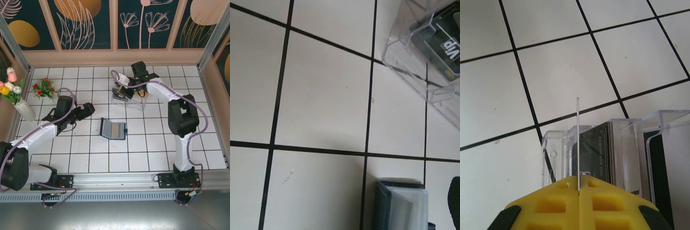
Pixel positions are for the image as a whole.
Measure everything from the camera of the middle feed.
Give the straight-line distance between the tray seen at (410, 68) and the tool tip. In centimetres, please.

23.3

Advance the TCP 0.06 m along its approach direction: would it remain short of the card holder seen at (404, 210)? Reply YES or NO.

YES

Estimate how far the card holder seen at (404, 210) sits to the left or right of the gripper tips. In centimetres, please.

7.2 to the right

